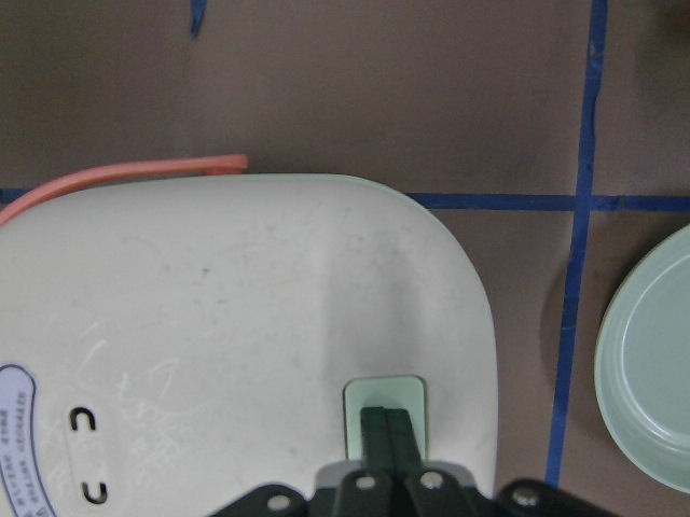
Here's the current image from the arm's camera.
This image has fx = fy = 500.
What distance is the spot at pixel column 130, row 476 from the camera at? I need it in mm. Leave out the unit.
158
depth from camera for the spot at pixel column 256, row 382
I need it in mm. Leave out the unit.
152
Work out how far the spot at pixel column 228, row 480 is from the camera's viewpoint. I need it in mm. Leave out the unit.
158
How far is the spot at pixel column 544, row 99 from the spot at pixel column 672, row 367? I need it in mm. Leave out the unit.
199
Distance of the spot at pixel column 544, row 99 from the lens? I need it in mm. Leave out the unit.
312
